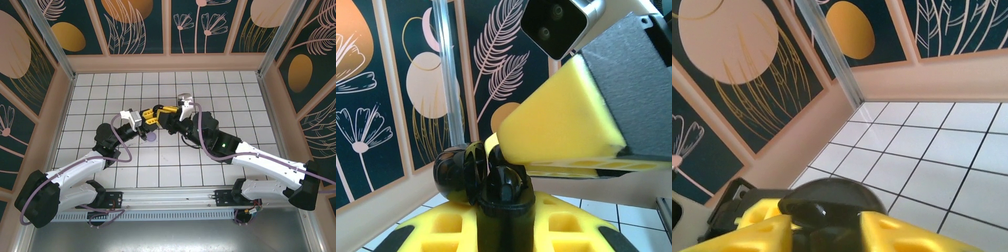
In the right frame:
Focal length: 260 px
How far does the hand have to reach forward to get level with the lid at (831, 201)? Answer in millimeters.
7 mm
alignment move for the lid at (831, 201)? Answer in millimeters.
2 mm to the right, then 6 mm up
